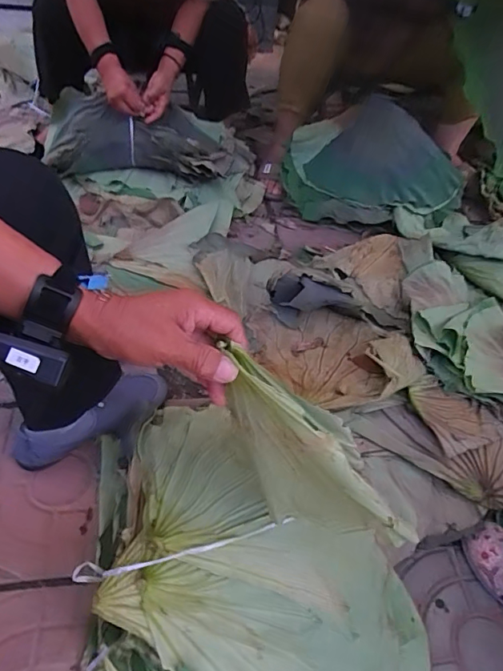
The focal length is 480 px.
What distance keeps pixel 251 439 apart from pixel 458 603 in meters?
0.492

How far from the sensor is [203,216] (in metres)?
1.227

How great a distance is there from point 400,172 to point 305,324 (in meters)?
0.665

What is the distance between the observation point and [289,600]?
60.0 cm

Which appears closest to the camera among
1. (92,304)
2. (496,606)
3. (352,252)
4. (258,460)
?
(92,304)

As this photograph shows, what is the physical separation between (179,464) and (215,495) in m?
0.080

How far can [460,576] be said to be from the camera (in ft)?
2.475

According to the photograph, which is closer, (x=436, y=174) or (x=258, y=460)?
(x=258, y=460)

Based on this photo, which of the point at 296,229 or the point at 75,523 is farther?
the point at 296,229

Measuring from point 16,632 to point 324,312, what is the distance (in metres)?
0.731

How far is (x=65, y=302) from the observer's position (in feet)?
1.270

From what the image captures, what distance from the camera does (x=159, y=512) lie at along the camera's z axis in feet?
2.092

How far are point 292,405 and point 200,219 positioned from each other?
90.0 cm

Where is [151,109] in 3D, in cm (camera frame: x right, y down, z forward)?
(-27.0, -61.2, 129.5)

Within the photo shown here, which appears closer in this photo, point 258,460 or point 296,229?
point 258,460

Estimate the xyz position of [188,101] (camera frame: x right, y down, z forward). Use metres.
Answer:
(-0.227, -0.848, 1.734)

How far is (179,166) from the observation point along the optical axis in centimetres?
130.2

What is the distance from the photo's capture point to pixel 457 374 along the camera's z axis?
0.922m

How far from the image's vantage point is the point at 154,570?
56.2 centimetres

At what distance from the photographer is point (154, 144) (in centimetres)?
129.3

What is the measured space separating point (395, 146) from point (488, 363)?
0.772 m

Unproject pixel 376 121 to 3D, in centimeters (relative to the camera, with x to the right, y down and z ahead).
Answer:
(37.4, -64.3, 143.7)

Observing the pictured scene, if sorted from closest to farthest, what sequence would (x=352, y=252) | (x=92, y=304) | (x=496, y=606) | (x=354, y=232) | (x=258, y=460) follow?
(x=92, y=304)
(x=258, y=460)
(x=496, y=606)
(x=352, y=252)
(x=354, y=232)
